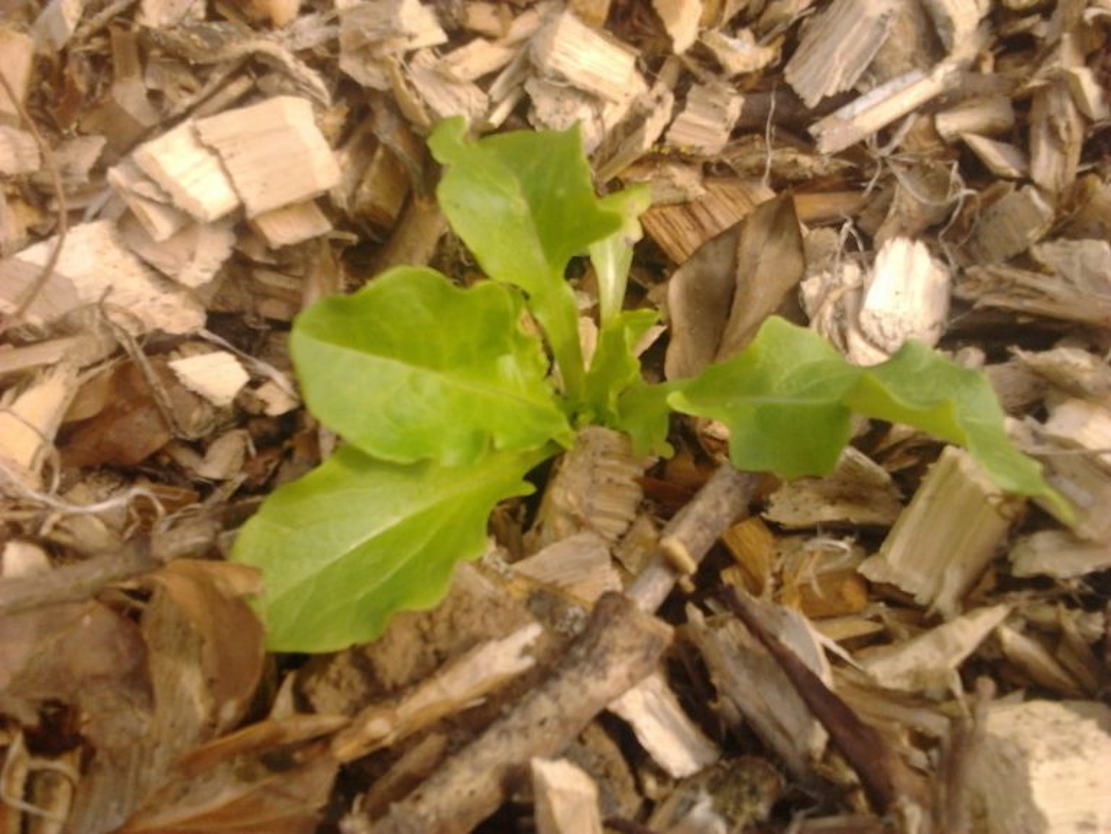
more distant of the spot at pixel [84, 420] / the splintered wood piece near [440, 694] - the spot at pixel [84, 420]
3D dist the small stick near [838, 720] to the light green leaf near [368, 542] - 10.2 cm
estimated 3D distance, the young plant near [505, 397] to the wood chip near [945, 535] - 10.1 cm
